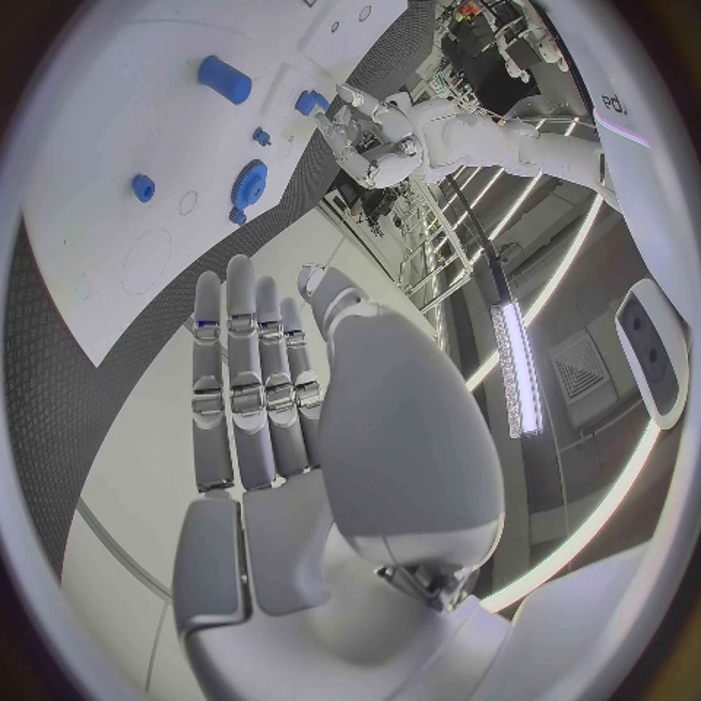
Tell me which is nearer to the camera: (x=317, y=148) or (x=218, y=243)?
(x=218, y=243)

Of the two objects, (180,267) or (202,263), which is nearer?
(180,267)

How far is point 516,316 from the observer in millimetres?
540

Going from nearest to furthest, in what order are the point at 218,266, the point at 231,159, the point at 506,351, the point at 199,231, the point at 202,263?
the point at 231,159
the point at 199,231
the point at 202,263
the point at 218,266
the point at 506,351

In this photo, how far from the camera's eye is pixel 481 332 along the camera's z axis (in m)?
2.45

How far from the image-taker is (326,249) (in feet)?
4.51

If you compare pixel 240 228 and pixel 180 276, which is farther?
pixel 240 228

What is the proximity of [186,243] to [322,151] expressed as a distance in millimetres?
363

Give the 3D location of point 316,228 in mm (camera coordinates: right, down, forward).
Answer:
(-202, -690, 1280)

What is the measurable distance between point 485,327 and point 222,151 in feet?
10.21

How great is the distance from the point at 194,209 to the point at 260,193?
106 millimetres

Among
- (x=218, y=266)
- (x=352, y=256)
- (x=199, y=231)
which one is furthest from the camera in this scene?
(x=352, y=256)

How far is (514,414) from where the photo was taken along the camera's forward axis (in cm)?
49.2

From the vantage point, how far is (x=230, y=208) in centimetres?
22.7

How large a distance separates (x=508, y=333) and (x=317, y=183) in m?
0.77

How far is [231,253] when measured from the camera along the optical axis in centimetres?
34.1

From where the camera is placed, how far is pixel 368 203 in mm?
1920

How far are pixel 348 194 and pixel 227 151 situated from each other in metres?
2.10

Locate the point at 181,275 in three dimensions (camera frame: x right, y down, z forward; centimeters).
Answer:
(-23.4, -8.7, 21.9)

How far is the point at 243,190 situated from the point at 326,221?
1.25m

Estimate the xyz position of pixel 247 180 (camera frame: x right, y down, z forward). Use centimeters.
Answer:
(-12.7, -17.8, 20.3)

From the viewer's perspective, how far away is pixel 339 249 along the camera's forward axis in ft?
4.65

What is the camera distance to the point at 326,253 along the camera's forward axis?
138.4 centimetres
